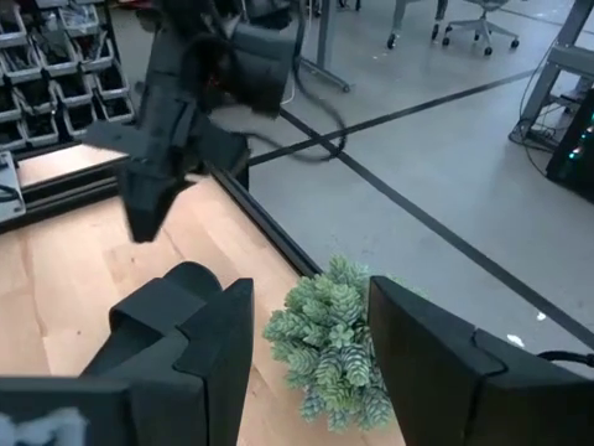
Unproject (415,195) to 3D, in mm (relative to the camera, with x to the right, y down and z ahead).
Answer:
(609, -144, 2120)

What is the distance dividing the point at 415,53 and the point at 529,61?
100.9cm

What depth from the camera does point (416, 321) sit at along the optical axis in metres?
0.08

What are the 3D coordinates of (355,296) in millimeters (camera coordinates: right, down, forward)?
(48, 61, 334)

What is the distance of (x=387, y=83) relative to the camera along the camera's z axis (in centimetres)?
321.5

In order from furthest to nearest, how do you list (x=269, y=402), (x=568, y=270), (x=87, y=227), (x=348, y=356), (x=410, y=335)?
(x=568, y=270)
(x=87, y=227)
(x=269, y=402)
(x=348, y=356)
(x=410, y=335)

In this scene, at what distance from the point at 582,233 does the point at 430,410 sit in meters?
2.30

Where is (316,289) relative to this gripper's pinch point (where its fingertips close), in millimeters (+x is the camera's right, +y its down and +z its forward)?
(13, 39, 247)

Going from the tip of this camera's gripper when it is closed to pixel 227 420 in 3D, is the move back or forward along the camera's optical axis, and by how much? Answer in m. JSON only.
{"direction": "back", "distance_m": 0.037}

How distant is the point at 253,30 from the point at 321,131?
88.84 inches

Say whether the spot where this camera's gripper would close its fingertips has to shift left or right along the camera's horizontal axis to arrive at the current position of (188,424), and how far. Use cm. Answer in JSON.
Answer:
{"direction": "left", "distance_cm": 1.7}

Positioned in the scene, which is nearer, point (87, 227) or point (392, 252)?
point (87, 227)

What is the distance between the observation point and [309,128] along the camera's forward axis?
2.59m

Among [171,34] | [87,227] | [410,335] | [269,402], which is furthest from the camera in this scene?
[87,227]

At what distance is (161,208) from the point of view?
1.255 feet

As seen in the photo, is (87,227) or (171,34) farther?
(87,227)

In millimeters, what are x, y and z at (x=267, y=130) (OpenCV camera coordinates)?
(-192, -593, 2570)

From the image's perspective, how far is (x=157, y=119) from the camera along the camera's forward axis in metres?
0.35

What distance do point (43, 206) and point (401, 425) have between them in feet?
2.08

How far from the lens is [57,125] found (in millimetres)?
2022

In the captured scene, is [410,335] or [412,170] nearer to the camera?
[410,335]

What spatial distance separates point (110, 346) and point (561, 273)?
189.0 centimetres

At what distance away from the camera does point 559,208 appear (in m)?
2.10

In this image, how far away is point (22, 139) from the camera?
1944 millimetres

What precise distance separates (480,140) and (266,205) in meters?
1.51

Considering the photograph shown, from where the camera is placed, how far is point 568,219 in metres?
2.04

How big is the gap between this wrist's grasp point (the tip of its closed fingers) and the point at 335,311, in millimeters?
221
